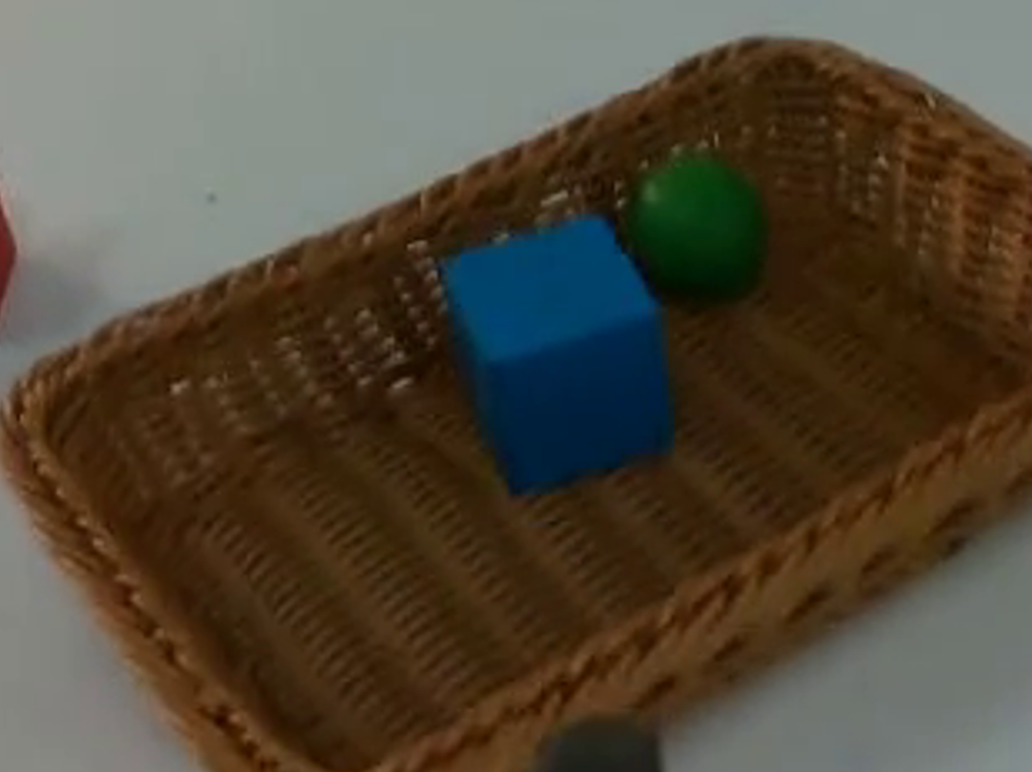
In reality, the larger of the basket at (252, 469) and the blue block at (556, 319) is the basket.
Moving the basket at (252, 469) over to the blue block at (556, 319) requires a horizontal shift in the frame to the right.
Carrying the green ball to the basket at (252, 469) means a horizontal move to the left in the frame.
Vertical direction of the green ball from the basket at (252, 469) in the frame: up
